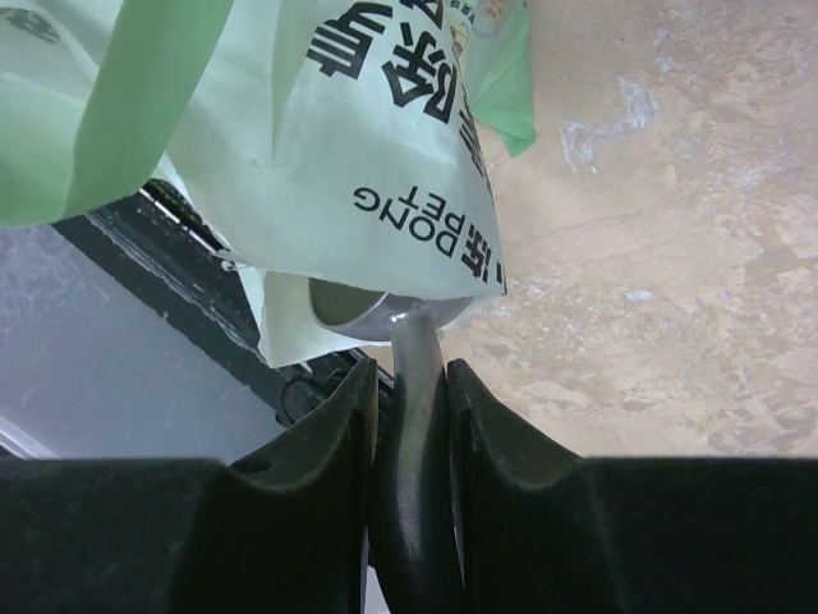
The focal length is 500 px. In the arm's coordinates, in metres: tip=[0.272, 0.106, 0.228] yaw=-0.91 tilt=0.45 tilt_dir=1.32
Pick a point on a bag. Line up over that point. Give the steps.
Bag: pixel (321, 154)
Where the gripper would land: (510, 173)
Gap right in the picture ≈ -0.023 m
Gap up in the picture ≈ 0.060 m
Picture right, in the arm's axes = (cos(yaw), sin(yaw)) = (cos(-0.91), sin(-0.91)) = (0.614, -0.790)
Picture up, in the arm's axes = (-sin(yaw), cos(yaw)) = (0.790, 0.614)
Move = gap right * picture right + gap up * picture up = -0.023 * (0.614, -0.790) + 0.060 * (0.790, 0.614) = (0.033, 0.055) m
New position = tip + move = (0.272, 0.106) + (0.033, 0.055) = (0.305, 0.161) m
Length of the move = sqrt(0.033^2 + 0.055^2) = 0.064 m
Lined up to begin with (within 0.02 m)? 0.064 >= 0.02, so no
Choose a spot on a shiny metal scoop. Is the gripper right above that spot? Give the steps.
Shiny metal scoop: pixel (412, 335)
Where the gripper would land: (510, 173)
Gap right in the picture ≈ -0.001 m
Gap up in the picture ≈ 0.011 m, after correcting for the viewing angle (in raw pixels, the point is below the landing spot)
Picture right, in the arm's axes = (cos(yaw), sin(yaw)) = (cos(-0.91), sin(-0.91)) = (0.614, -0.790)
Picture up, in the arm's axes = (-sin(yaw), cos(yaw)) = (0.790, 0.614)
Move = gap right * picture right + gap up * picture up = -0.001 * (0.614, -0.790) + 0.011 * (0.790, 0.614) = (0.008, 0.008) m
New position = tip + move = (0.272, 0.106) + (0.008, 0.008) = (0.280, 0.114) m
Length of the move = sqrt(0.008^2 + 0.008^2) = 0.011 m
Lined up (within 0.02 m)? 0.011 < 0.02, so yes
